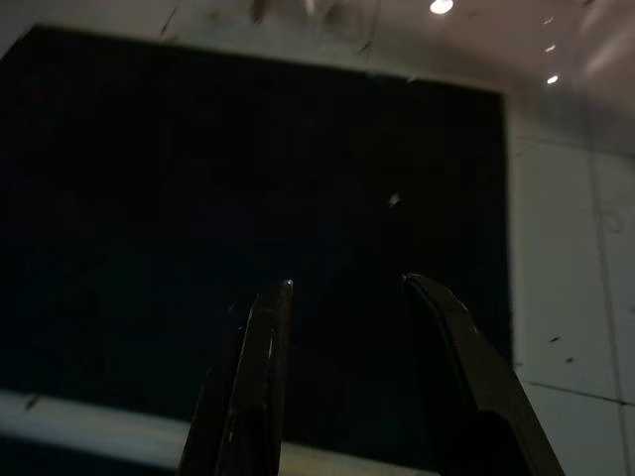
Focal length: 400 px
Prompt: Would you say the point at (x=57, y=126) or the point at (x=458, y=329) is farther from the camera?
A. the point at (x=57, y=126)
B. the point at (x=458, y=329)
Response: A. the point at (x=57, y=126)

Prompt: Would you say the point at (x=602, y=227) or the point at (x=575, y=343) is farther from the camera?
A. the point at (x=602, y=227)
B. the point at (x=575, y=343)
Response: A. the point at (x=602, y=227)

Prompt: Would you say the point at (x=272, y=324) or the point at (x=595, y=178) is farther from the camera?
A. the point at (x=595, y=178)
B. the point at (x=272, y=324)
Response: A. the point at (x=595, y=178)

Prompt: Based on this photo, what's the distance between the point at (x=57, y=126) and the point at (x=616, y=284)?
A. 0.86 m
B. 1.28 m
Response: B. 1.28 m

